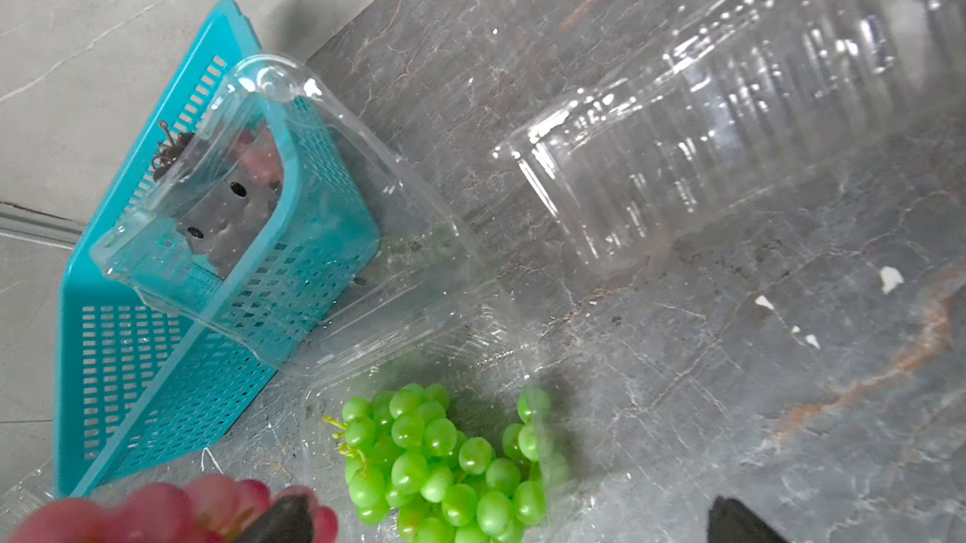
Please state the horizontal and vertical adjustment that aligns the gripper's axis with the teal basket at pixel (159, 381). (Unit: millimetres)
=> left 245 / down 95
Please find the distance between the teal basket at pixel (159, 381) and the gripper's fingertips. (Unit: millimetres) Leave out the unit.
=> 307
